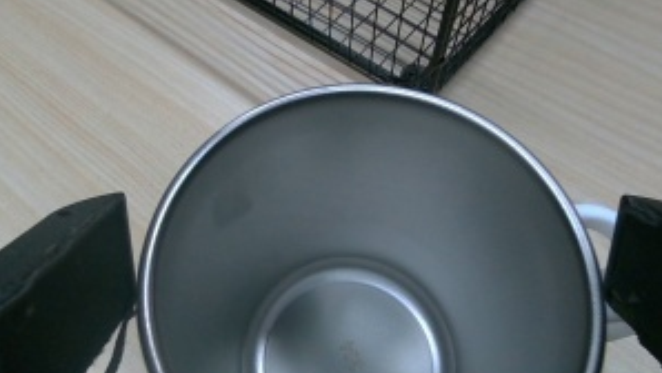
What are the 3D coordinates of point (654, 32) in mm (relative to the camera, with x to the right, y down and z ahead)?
(183, -88, 273)

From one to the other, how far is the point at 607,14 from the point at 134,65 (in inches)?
10.60

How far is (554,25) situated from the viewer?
0.274 metres

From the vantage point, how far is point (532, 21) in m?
0.275

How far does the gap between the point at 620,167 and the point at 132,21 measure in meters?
0.267

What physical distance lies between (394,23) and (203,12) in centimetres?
11.0

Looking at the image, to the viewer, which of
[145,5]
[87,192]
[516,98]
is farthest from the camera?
[145,5]

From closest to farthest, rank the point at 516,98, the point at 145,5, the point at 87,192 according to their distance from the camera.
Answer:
the point at 87,192, the point at 516,98, the point at 145,5

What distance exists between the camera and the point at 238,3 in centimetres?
27.9

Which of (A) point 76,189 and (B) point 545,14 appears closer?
(A) point 76,189

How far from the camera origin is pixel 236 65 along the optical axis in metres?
0.254

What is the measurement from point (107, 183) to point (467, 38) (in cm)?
19.4

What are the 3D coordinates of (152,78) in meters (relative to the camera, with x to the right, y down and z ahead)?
(-0.093, -0.056, 0.249)

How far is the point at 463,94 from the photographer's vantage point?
24.7 centimetres

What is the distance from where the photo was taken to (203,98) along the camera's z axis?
0.795ft

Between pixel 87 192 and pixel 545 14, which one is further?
pixel 545 14

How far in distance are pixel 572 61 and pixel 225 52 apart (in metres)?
0.187

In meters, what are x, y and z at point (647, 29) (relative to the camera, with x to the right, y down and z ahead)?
(0.180, -0.089, 0.273)

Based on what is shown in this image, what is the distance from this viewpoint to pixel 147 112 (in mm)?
237

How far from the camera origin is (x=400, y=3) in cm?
27.6

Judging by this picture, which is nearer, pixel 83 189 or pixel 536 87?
pixel 83 189

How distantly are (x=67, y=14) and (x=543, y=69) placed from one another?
0.881 ft

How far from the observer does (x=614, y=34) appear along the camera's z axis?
27.1cm
